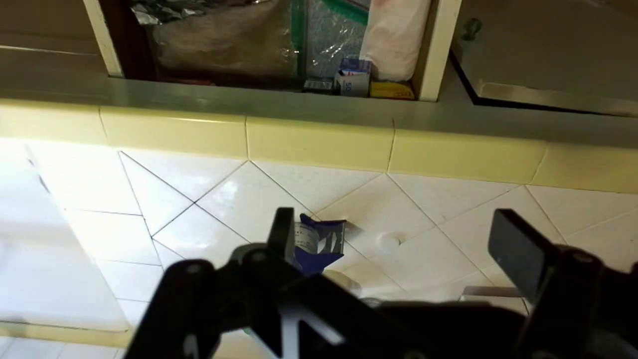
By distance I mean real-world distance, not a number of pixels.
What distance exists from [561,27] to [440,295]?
1.732 ft

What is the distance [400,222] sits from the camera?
450mm

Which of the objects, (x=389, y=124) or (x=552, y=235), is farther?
(x=552, y=235)

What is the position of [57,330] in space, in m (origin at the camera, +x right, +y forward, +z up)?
(-0.557, 0.772, -0.315)

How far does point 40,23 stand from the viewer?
23.66 inches

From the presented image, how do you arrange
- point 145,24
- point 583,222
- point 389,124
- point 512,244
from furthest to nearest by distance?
point 145,24 → point 583,222 → point 389,124 → point 512,244

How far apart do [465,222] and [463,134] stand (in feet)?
0.406

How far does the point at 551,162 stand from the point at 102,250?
609 millimetres

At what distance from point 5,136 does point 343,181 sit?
39.0 centimetres

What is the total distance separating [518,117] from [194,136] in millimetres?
360

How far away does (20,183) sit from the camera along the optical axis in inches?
19.29

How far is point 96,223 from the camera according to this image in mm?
515

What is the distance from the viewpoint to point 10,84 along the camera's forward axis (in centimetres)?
42.6

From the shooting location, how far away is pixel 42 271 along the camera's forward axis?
2.116 feet

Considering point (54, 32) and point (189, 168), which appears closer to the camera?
point (189, 168)

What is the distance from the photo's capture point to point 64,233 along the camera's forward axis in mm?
553

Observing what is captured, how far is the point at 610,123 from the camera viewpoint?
0.420m

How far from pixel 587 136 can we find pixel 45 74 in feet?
2.072

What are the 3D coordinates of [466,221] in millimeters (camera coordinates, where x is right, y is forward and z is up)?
(173, 439, -49)

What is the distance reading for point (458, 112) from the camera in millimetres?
421

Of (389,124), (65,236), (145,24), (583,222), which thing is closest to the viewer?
(389,124)

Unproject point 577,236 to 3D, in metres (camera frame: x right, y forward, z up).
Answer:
(0.307, 0.441, -0.067)

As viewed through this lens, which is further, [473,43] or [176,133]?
[473,43]
